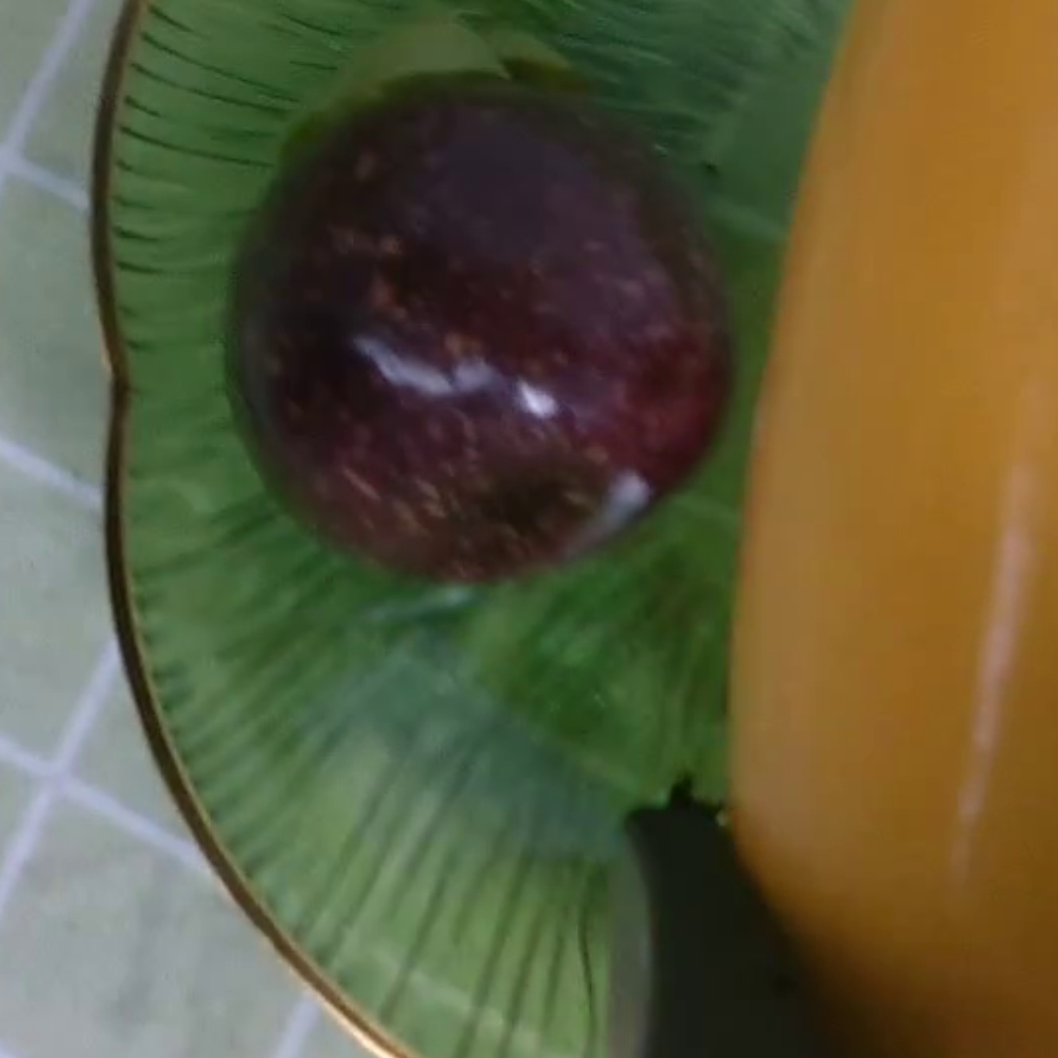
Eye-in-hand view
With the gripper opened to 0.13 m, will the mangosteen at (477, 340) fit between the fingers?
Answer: yes
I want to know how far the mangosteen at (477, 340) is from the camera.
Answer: The estimated depth of the mangosteen at (477, 340) from the camera is 20.2 cm.
